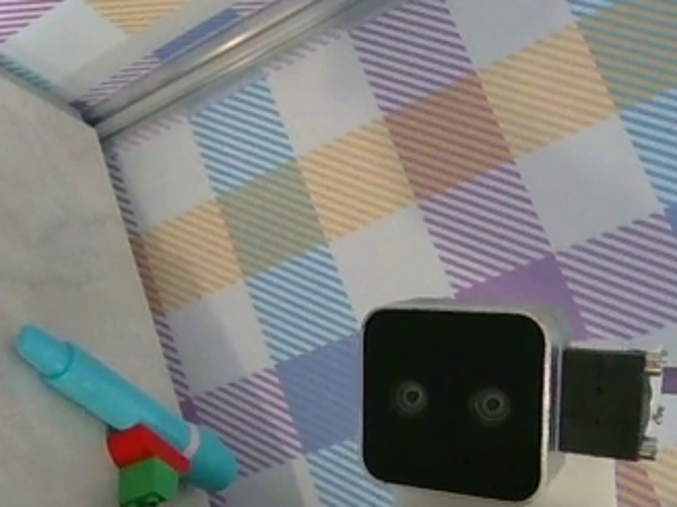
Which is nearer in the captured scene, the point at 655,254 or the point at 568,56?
the point at 655,254

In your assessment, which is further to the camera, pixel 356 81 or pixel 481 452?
pixel 356 81

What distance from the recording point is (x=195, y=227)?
2.614 ft

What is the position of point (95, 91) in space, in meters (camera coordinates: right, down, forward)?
(-0.236, -0.157, 0.784)

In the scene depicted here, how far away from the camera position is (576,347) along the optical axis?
18.1 centimetres

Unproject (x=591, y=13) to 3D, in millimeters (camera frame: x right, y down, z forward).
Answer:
(208, -198, 726)

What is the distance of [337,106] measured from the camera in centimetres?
77.6

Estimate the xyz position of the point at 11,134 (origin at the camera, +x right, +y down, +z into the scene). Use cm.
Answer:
(-25.6, -9.3, 62.0)

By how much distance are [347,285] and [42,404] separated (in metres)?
0.32

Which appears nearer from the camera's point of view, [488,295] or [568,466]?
[568,466]

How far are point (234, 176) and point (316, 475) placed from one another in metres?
0.30

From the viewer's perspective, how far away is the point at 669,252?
0.68m

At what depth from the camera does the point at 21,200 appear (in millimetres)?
592

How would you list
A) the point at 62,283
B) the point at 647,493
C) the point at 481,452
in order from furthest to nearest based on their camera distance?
the point at 647,493, the point at 62,283, the point at 481,452

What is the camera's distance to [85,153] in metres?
0.73

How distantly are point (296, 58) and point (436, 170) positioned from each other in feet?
0.58

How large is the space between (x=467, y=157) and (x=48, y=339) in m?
0.40

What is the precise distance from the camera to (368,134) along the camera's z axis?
764 millimetres

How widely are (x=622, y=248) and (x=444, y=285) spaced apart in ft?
0.47

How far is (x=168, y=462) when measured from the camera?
0.58 metres

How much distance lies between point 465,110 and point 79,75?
13.85 inches

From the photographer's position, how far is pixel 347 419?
2.379 ft

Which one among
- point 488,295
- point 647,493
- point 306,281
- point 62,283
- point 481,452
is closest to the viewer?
point 481,452
